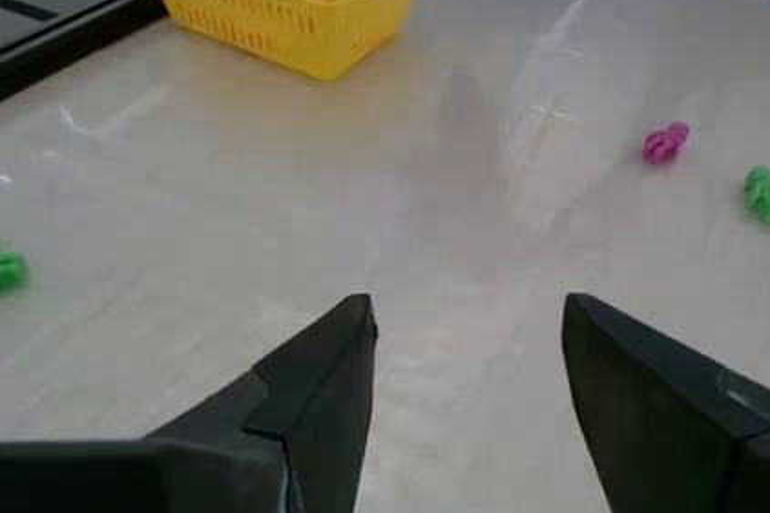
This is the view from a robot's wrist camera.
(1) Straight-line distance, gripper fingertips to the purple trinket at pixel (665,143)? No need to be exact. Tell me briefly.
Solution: My estimate: 276 mm.
